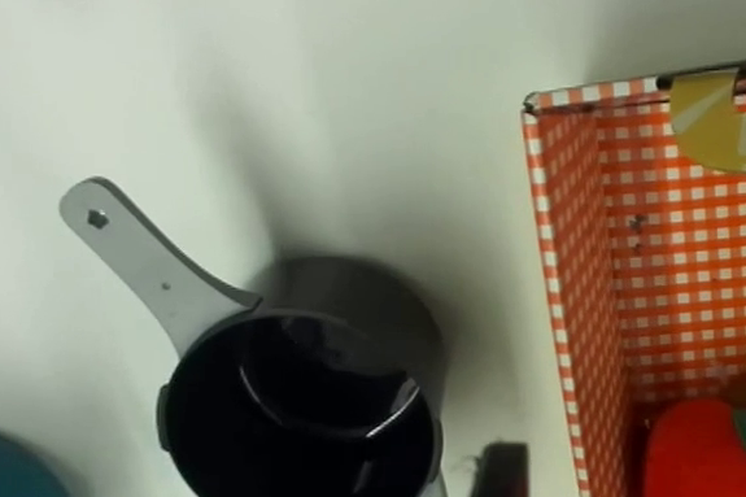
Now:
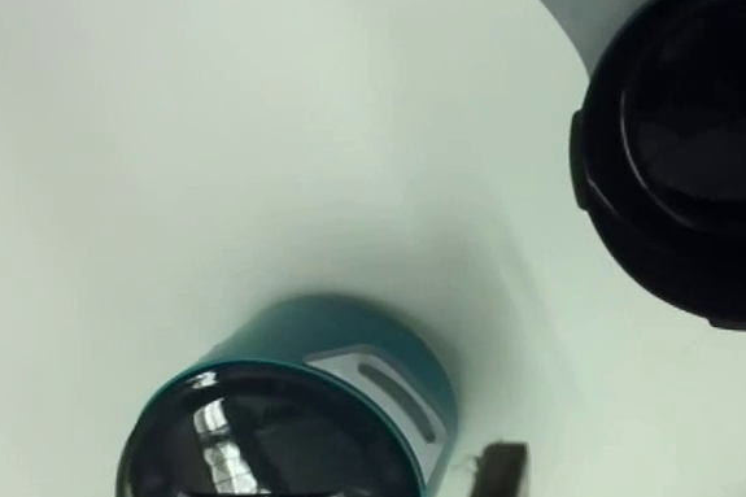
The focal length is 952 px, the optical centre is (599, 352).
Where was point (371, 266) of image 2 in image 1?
[15, 411]
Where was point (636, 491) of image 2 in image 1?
out of view
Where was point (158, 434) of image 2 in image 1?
out of view
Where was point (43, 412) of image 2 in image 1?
out of view
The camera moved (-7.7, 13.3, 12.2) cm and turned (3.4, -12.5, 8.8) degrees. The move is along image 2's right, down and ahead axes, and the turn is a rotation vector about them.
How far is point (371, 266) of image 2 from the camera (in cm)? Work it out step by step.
Same point in image 1: (15, 411)
Lens distortion: small
Without the rotation = (15, 411) rotated by (-3.4, 12.5, -8.8) degrees = (285, 525)
Parallax in y = 525 − 266 = 259 px
Pixels from centre = 525 − 352 = 173 px
Depth = (focal length × move down − pixels from centre × move ahead) / parallax = (952 × 13.3 − 173 × 12.2) / 259 = (12661.6 − 2110.6) / 259 = 10551 / 259 = 40.7 cm
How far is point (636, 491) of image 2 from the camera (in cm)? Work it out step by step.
Same point in image 1: out of view, so can't triangulate
Depth by eye ≈ 44.0 cm
